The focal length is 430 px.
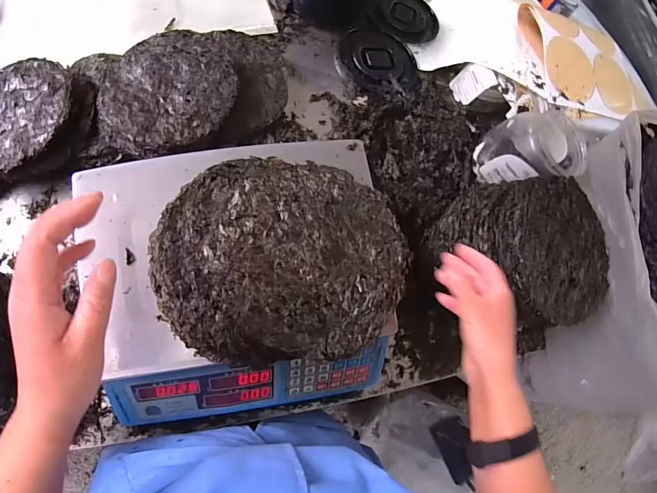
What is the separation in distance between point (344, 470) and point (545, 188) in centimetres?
42.9

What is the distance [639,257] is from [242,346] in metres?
0.56

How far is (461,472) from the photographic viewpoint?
37.2 cm

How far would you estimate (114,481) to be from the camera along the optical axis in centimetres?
36.2

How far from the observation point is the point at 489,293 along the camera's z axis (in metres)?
0.40

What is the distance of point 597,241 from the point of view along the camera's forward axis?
1.728ft

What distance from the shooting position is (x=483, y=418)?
350 mm

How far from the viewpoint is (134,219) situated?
1.357 ft

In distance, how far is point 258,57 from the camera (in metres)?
0.65

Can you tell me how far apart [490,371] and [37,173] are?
644 millimetres

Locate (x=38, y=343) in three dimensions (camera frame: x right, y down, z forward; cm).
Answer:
(-15.2, 4.7, 18.2)

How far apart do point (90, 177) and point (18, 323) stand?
0.26 m

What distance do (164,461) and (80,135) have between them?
46.2cm

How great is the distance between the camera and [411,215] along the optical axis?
0.68 m

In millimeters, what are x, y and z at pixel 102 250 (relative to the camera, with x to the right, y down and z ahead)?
(-232, -2, 399)

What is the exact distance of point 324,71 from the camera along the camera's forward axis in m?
0.73

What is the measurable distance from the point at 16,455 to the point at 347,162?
16.91 inches

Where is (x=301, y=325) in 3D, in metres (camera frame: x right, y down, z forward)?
(-0.025, 0.072, 0.384)
